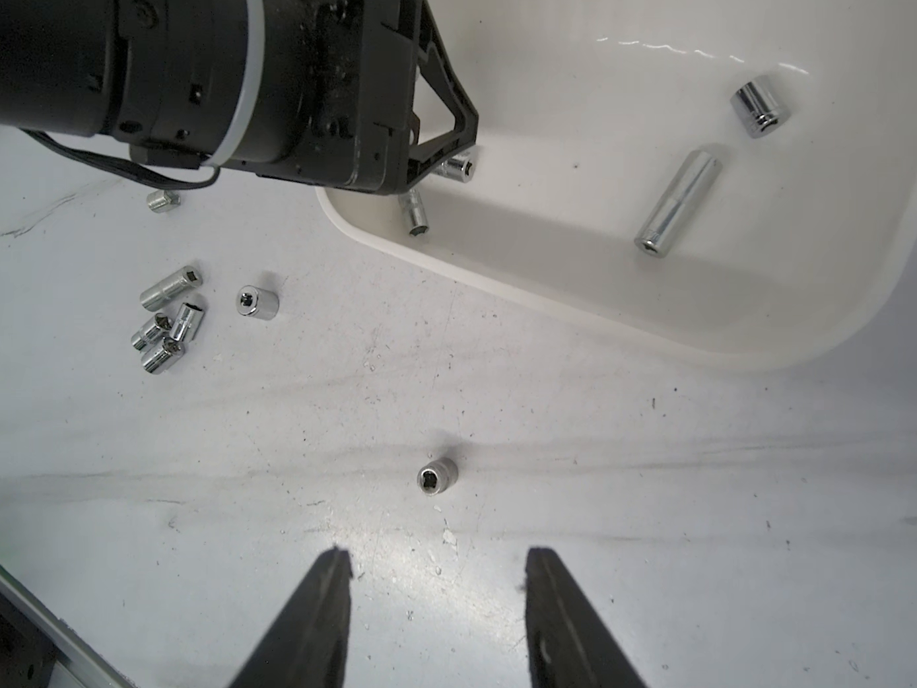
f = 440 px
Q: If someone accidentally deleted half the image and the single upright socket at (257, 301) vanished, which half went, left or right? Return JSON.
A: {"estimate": "left"}
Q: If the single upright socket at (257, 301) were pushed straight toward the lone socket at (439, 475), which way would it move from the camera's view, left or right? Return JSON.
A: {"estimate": "right"}
